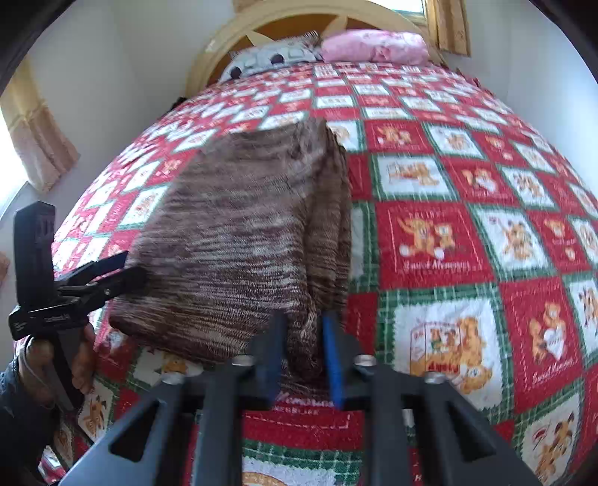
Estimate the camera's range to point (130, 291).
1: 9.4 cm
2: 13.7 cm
2
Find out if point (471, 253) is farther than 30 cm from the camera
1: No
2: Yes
1
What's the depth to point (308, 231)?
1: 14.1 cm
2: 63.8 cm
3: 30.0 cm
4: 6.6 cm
1
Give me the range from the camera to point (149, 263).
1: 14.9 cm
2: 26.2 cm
1
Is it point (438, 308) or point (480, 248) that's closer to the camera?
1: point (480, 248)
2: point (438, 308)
2
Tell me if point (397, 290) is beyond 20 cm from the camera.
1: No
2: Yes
1
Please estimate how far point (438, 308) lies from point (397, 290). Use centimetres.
3.1 cm
